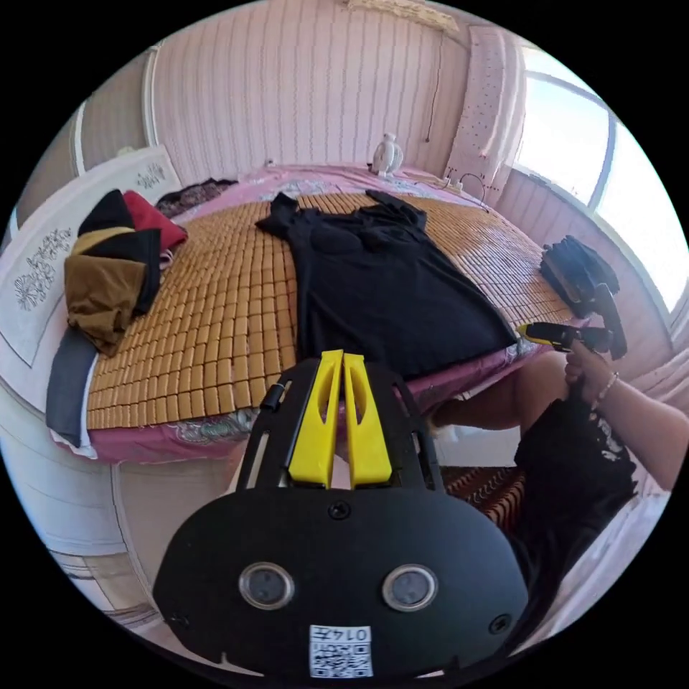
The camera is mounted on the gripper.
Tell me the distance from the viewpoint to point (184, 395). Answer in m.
0.244 m.

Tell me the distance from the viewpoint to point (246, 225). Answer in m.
0.535 m.

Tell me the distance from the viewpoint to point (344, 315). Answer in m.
0.331 m.

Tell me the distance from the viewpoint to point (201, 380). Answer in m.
0.259 m.

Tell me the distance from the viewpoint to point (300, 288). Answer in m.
0.355 m.

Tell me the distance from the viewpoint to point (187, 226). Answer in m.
0.583 m.

